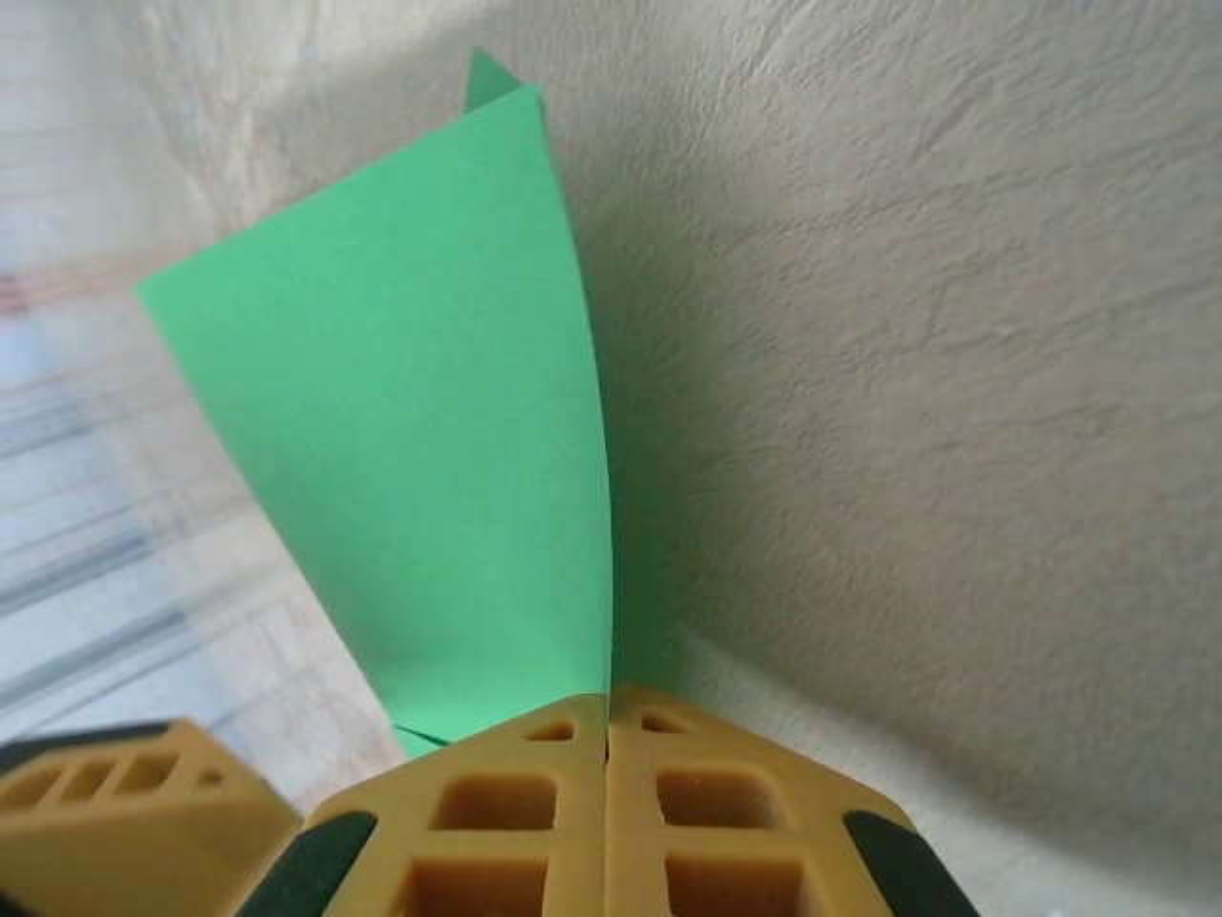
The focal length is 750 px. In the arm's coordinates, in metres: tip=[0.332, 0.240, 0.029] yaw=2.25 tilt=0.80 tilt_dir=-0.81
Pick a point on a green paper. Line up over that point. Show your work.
Green paper: pixel (384, 352)
Spot straight below the gripper: (708, 650)
Error right in the picture: about -0.044 m
Error up in the picture: about 0.038 m
Picture right, in the arm's axes = (cos(yaw), sin(yaw)) = (cos(2.25), sin(2.25)) = (-0.628, 0.778)
Picture up, in the arm's axes = (-sin(yaw), cos(yaw)) = (-0.778, -0.628)
Move = error right * picture right + error up * picture up = -0.044 * (-0.628, 0.778) + 0.038 * (-0.778, -0.628) = (-0.002, -0.058) m
New position = tip + move = (0.332, 0.240) + (-0.002, -0.058) = (0.330, 0.182) m
Distance to move = sqrt((-0.002)^2 + (-0.058)^2) = 0.058 m
Lined up already (within 0.02 m)? 0.058 >= 0.02, so no
